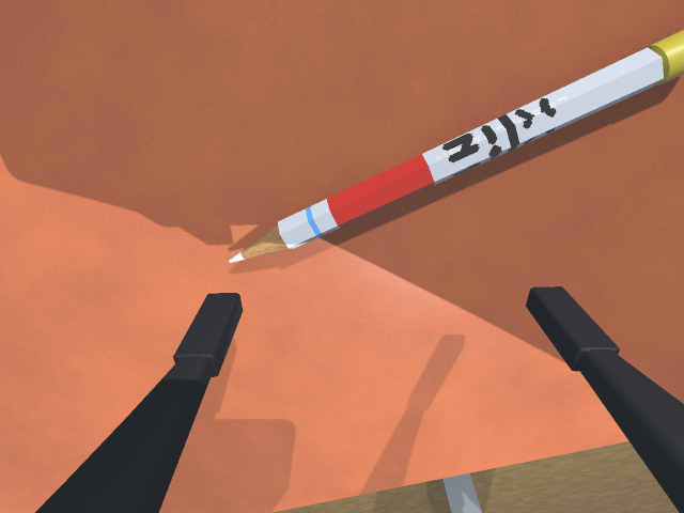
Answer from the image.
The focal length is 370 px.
the pencil offset from the gripper tips along pointing direction - 2.0 centimetres
the pencil sideways distance from gripper - right 2.6 centimetres
move to the point at <275, 306> in tool frame - left 3.6 centimetres / down 2.3 centimetres / forward 2.7 centimetres
